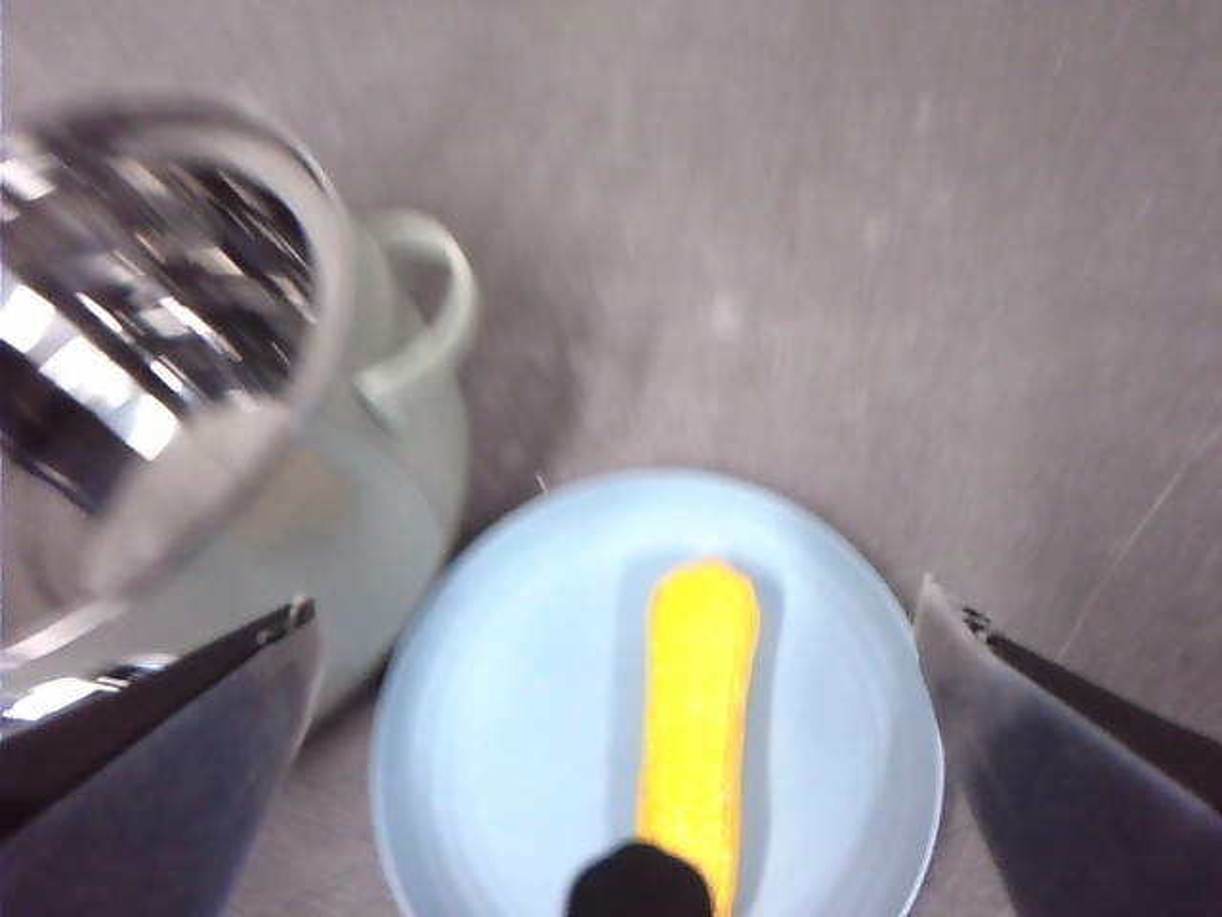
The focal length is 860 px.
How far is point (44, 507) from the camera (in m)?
0.366
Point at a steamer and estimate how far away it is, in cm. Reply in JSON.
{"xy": [384, 497], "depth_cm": 29.8}
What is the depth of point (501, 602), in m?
0.352
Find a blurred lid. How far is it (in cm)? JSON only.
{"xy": [155, 287], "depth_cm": 37.1}
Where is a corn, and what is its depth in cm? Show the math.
Position in the image: (697, 709)
Edges: (682, 857), (709, 562)
Apparent size = sqrt((709 - 682)**2 + (857 - 562)**2) = 296 px
Actual size ~ 9.9 cm
Depth = focal length * actual size / apparent size = 860 * 9.9 / 296 = 28.8 cm
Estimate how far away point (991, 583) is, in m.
0.336
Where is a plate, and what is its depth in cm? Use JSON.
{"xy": [499, 767], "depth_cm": 32.5}
